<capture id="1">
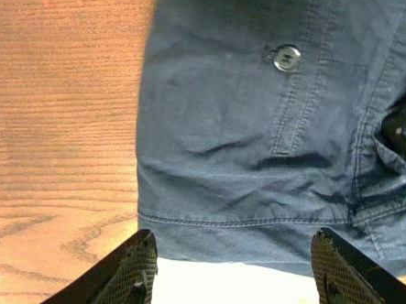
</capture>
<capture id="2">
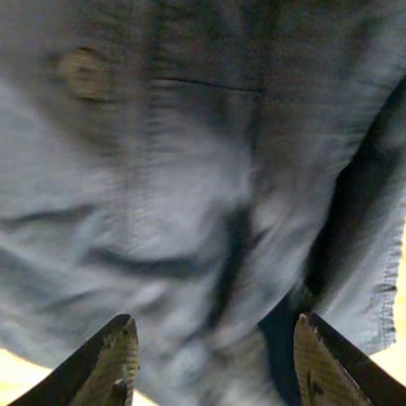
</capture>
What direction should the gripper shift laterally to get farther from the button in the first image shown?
left
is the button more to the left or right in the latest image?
left
